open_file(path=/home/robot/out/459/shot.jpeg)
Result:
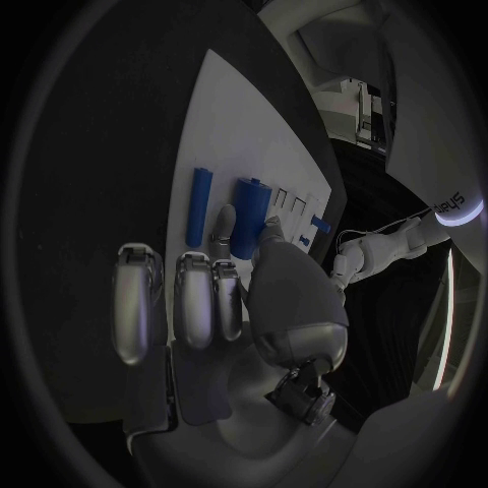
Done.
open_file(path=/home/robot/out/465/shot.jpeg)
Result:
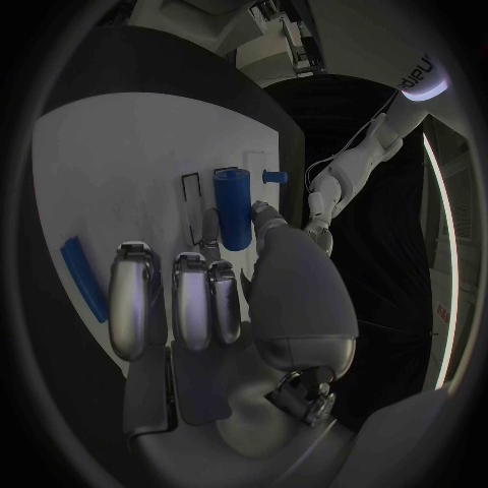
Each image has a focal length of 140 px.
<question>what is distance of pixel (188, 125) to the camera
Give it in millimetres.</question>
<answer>From the viewpoint of this photo, pixel (188, 125) is 114 mm away.</answer>
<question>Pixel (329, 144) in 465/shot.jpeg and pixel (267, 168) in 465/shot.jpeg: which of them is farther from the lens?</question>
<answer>In terms of distance to the camera, between pixel (329, 144) in 465/shot.jpeg and pixel (267, 168) in 465/shot.jpeg the larger belongs to pixel (329, 144) in 465/shot.jpeg.</answer>
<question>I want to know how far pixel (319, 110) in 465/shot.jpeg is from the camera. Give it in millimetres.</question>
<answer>The camera is separated from pixel (319, 110) in 465/shot.jpeg by 788 mm.</answer>
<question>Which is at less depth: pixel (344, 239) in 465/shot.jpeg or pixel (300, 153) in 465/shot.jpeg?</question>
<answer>Of pixel (344, 239) in 465/shot.jpeg and pixel (300, 153) in 465/shot.jpeg, the one in front from the camera's view is pixel (300, 153) in 465/shot.jpeg.</answer>
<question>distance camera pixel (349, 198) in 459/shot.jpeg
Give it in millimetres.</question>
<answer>The estimated depth of pixel (349, 198) in 459/shot.jpeg from the camera is 917 mm.</answer>
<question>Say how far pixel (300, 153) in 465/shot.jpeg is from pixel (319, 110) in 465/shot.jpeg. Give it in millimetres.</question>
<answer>In the real scene, pixel (300, 153) in 465/shot.jpeg and pixel (319, 110) in 465/shot.jpeg are separated by 771 mm, point to point.</answer>
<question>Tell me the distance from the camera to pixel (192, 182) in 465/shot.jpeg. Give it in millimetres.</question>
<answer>Pixel (192, 182) in 465/shot.jpeg sits 128 mm from the camera.</answer>
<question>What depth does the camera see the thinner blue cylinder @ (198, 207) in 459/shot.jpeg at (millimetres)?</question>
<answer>The distance between the lens and the thinner blue cylinder @ (198, 207) in 459/shot.jpeg is 97 mm.</answer>
